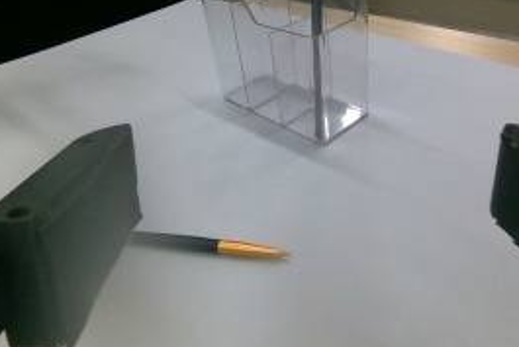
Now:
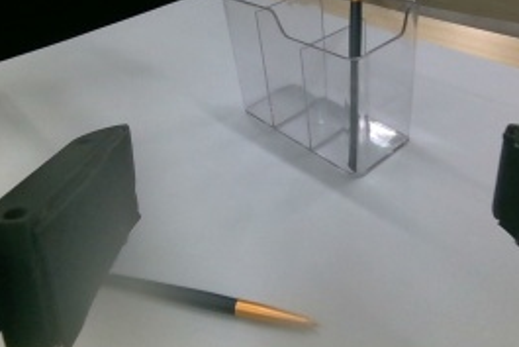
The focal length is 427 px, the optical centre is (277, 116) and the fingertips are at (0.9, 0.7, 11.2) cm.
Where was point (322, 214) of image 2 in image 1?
[293, 176]
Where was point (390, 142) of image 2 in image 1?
[351, 115]
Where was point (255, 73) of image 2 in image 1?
[232, 66]
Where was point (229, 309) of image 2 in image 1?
[212, 248]
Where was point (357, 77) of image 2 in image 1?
[319, 52]
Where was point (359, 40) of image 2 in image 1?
[320, 21]
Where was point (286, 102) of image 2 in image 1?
[260, 90]
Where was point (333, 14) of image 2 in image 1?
[299, 7]
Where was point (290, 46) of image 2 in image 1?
[261, 32]
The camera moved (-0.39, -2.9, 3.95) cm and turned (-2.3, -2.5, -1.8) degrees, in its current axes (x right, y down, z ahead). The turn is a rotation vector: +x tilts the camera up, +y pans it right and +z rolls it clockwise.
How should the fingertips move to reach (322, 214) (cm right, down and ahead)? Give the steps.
In image 1: (293, 176)
Lens distortion: small
With the camera's turn undone = (293, 176) rotated by (2.3, 2.5, 1.8) degrees = (310, 159)
Disparity in y = 159 - 214 = -55 px
Pixels from centre = 159 - 116 = 43 px
Depth = (focal length * move down - pixels from centre * move ahead) / disparity = (427 * (-2.9) - 43 * 3.95) / (-55) = (-1238.3 - 169.85) / (-55) = -1408.15 / (-55) = 25.6 cm
Right of the camera = (x - centre x) * depth / focal length = (322 - 277) * 25.6 / 427 = 2.7 cm
Down from the camera = (y - centre y) * depth / focal length = (214 - 116) * 25.6 / 427 = 5.9 cm
From the fingertips = (right, down, depth) - fingertips = (2.7, 5.9, 25.6) - (0.9, 0.7, 11.2) = (1.8, 5.2, 14.4) cm
Would closing now pinch that exact spot? no
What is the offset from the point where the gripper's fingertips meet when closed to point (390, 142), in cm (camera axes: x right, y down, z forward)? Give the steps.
In image 1: (351, 115)
Lens distortion: small
With the camera's turn undone = (351, 115) rotated by (2.3, 2.5, 1.8) degrees = (371, 100)
Disparity in y = 100 - 142 = -42 px
Pixels from centre = 100 - 116 = -16 px
Depth = (focal length * move down - pixels from centre * move ahead) / disparity = (427 * (-2.9) - (-16) * 3.95) / (-42) = (-1238.3 - (-63.2)) / (-42) = -1175.1 / (-42) = 28.0 cm
Right of the camera = (x - centre x) * depth / focal length = (390 - 277) * 28.0 / 427 = 7.4 cm
Down from the camera = (y - centre y) * depth / focal length = (142 - 116) * 28.0 / 427 = 1.7 cm
From the fingertips = (right, down, depth) - fingertips = (7.4, 1.7, 28.0) - (0.9, 0.7, 11.2) = (6.5, 1.0, 16.8) cm
Would closing now pinch that exact spot? no
